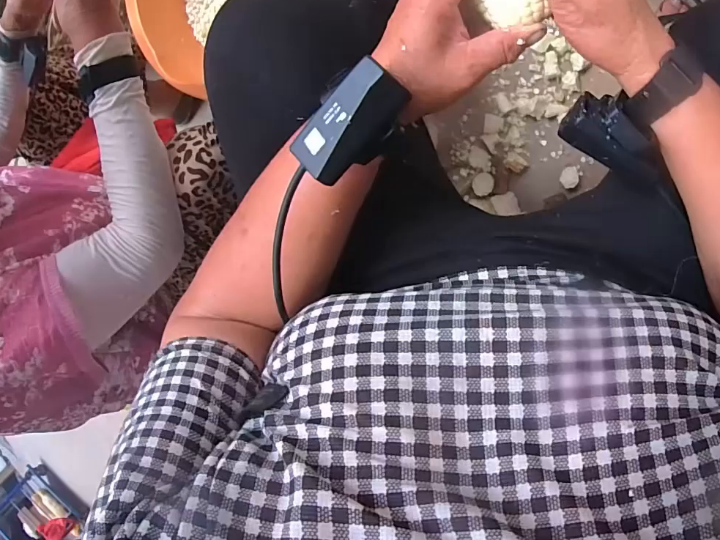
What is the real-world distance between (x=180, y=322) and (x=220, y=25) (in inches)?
8.85

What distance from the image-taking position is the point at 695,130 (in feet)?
0.623

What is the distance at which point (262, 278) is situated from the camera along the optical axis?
0.975 feet

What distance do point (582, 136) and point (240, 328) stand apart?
0.853 feet

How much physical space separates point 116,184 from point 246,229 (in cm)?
18.0

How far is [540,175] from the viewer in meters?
0.697

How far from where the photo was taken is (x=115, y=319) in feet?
1.230

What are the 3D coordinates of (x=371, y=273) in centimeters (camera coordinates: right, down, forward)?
(0.9, 0.2, 34.1)

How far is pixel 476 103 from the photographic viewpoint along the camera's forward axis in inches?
27.51

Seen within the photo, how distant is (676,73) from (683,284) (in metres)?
0.167

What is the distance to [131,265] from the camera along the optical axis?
1.219 ft

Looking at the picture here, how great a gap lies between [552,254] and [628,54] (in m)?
0.156

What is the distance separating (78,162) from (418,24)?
574mm

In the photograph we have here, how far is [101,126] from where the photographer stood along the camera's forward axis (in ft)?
1.175

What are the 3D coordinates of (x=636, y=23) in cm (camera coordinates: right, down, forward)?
(14.5, -13.2, 18.0)

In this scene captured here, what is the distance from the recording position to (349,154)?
9.33 inches

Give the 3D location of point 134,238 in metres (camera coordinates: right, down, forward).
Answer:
(-0.211, -0.022, 0.378)

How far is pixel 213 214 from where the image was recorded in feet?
1.456
